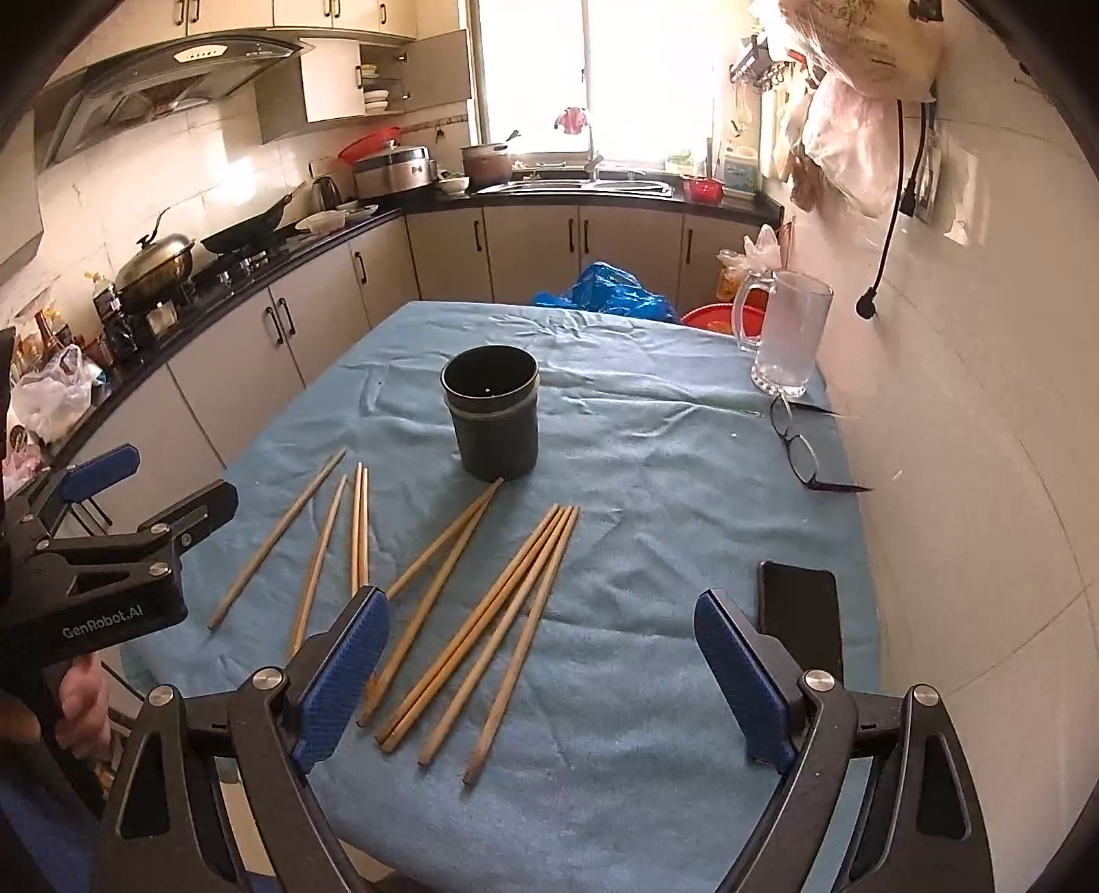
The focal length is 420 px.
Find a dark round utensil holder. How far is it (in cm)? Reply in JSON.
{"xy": [492, 420], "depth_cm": 33.1}
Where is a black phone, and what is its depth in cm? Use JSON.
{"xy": [801, 605], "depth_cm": 27.2}
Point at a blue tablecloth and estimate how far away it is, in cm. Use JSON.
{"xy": [639, 447], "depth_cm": 41.3}
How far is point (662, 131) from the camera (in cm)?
136.1
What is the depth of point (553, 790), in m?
0.20
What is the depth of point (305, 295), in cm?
108.0
